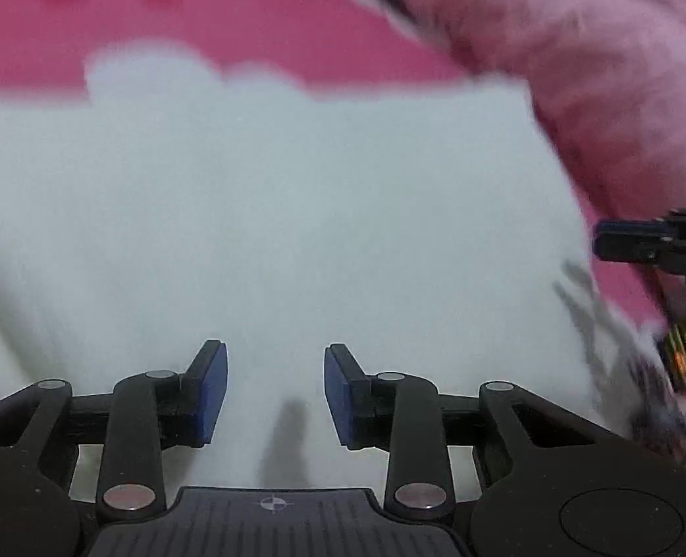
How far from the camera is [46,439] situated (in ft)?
0.225

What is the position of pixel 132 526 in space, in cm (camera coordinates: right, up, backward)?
(-2.6, -3.3, -5.5)

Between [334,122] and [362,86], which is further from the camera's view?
[362,86]

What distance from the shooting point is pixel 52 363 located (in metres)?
0.153

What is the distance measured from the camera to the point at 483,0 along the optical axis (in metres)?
0.449

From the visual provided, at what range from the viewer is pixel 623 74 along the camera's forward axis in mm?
379

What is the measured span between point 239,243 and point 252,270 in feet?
0.051

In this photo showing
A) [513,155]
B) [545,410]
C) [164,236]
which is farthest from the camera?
[513,155]

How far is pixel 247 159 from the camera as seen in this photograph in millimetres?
265

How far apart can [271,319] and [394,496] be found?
15.4 cm

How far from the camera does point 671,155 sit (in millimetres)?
373

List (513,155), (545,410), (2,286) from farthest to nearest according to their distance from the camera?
(513,155) > (2,286) > (545,410)

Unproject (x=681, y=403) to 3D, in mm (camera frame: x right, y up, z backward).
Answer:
(312, -119, -363)

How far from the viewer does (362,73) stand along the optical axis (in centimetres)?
40.5

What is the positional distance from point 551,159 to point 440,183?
0.113 metres

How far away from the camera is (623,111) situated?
392 mm

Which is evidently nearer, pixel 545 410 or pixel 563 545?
pixel 563 545

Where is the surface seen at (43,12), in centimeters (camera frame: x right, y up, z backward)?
(-21.4, 19.3, -27.2)

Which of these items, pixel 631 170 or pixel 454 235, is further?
pixel 631 170

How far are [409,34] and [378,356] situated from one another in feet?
1.406

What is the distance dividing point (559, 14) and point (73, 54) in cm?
43.2

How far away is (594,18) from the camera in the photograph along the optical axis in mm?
382
